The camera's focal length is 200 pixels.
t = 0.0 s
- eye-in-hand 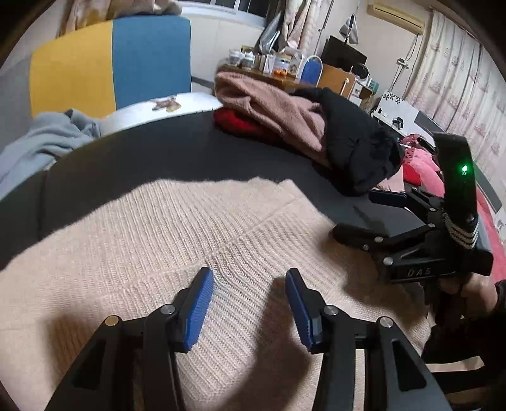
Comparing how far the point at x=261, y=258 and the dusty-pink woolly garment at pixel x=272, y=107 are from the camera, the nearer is the point at x=261, y=258.
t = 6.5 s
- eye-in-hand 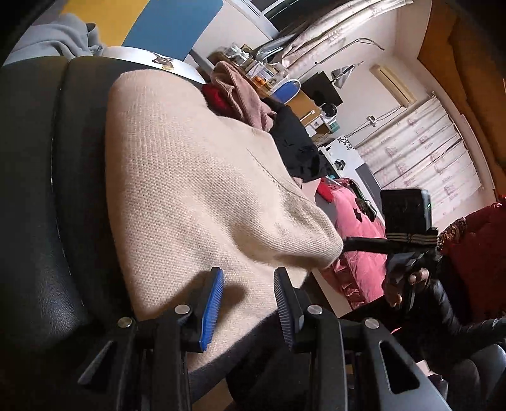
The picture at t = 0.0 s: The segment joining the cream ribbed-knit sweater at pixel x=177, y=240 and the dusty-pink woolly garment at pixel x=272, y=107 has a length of 27 cm.
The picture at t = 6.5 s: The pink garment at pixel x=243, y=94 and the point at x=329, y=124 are 252 cm apart.
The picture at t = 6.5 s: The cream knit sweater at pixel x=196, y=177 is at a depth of 12 cm.
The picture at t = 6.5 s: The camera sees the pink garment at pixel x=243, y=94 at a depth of 39 cm.
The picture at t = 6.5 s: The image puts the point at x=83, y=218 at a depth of 12 cm.
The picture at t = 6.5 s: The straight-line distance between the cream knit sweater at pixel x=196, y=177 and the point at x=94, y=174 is 11 cm.
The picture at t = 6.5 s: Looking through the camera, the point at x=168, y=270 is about 10 cm away.
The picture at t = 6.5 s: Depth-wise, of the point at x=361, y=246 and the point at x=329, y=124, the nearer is the point at x=361, y=246.
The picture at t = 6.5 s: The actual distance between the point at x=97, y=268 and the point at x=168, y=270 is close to 7 cm.
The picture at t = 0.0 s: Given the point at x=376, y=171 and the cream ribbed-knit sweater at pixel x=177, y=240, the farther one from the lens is the point at x=376, y=171.
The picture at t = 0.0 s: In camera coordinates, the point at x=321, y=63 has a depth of 136 cm.
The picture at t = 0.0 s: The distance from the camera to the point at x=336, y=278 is 14 cm.
